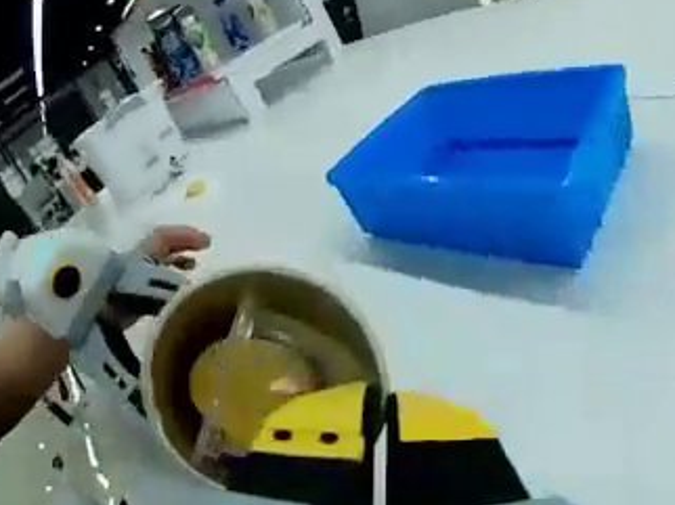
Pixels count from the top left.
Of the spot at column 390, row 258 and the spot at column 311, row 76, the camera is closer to the spot at column 390, row 258.
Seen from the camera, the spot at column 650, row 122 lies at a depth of 31.9 cm.
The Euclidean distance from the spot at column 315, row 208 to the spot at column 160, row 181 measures 68.1 cm.
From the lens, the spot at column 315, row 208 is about 53.0 cm away.
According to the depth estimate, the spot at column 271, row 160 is 76.9 cm from the camera.
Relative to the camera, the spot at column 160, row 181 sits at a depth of 105.1 cm.
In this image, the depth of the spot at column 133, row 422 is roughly 37.4 cm.
